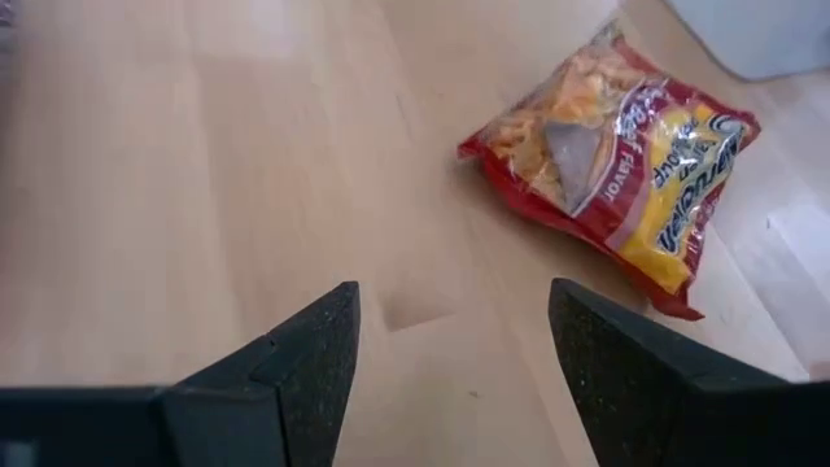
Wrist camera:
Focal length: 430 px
In this wrist-cam shot, is the red Maruchan noodle packet at (606, 155) on the left or the right side of the fingers? Reply in plain English.
Right.

Where does the red Maruchan noodle packet at (606, 155) lie vertically with respect to the gripper's line of approach, according to the wrist camera? Reply in plain English.
Moving 2.4 cm up aligns it.

Along the line the hand is pointing, how far ahead of the fingertips does the red Maruchan noodle packet at (606, 155) lie? Reply in plain English.
Approximately 8.2 cm.

